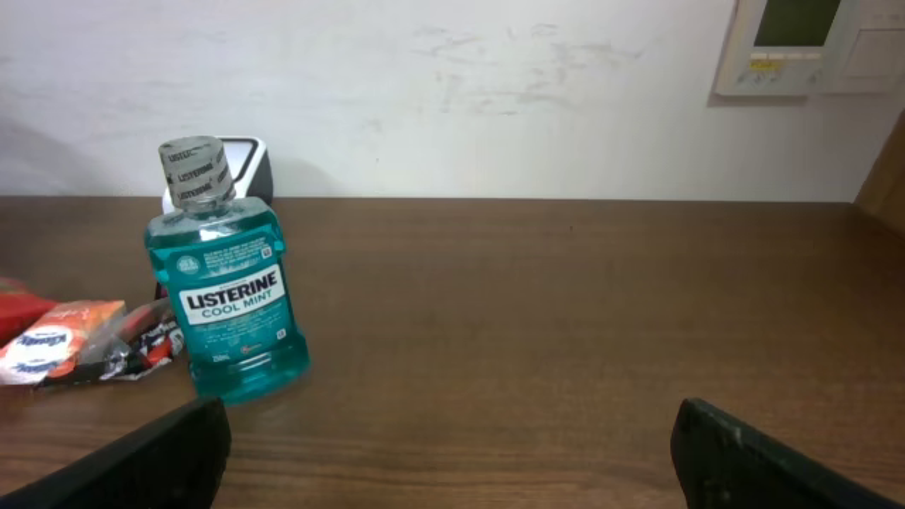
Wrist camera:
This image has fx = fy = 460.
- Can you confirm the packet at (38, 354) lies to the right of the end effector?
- no
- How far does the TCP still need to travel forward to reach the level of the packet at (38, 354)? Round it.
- 17cm
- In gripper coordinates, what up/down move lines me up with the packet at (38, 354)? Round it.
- 11cm down
